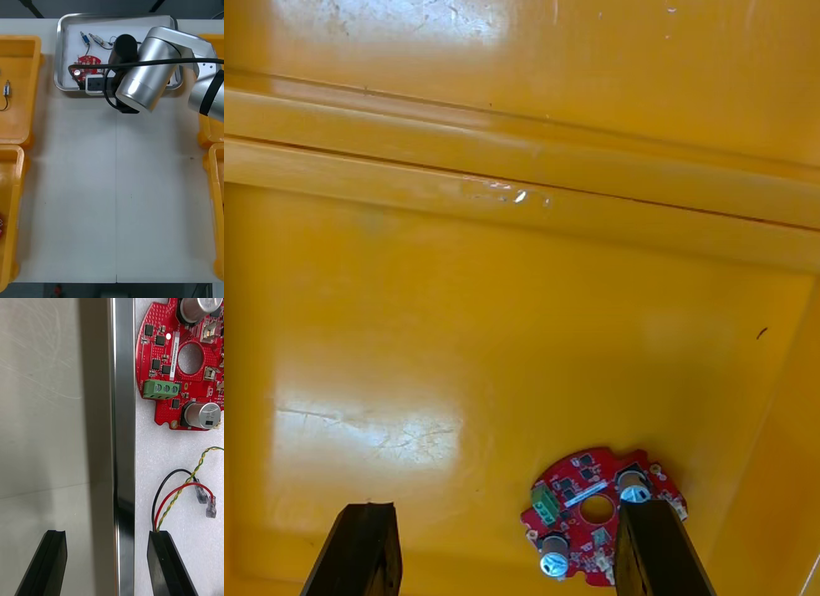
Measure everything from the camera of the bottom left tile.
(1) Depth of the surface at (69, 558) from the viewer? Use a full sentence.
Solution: Seen from the camera, the surface at (69, 558) lies at a depth of 133 mm.
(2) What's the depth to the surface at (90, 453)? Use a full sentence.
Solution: The surface at (90, 453) sits 121 mm from the camera.
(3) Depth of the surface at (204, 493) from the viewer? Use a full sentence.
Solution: The camera sees the surface at (204, 493) at a depth of 177 mm.
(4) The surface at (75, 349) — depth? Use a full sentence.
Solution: The image puts the surface at (75, 349) at a depth of 104 mm.
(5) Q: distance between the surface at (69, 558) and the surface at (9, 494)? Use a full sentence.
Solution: The distance of the surface at (69, 558) from the surface at (9, 494) is about 66 mm.
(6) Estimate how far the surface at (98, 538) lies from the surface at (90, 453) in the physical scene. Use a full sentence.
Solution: The segment joining the surface at (90, 453) and the surface at (98, 538) has a length of 68 mm.
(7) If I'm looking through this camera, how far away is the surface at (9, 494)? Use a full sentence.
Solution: Measured from the camera, the surface at (9, 494) is 107 mm away.
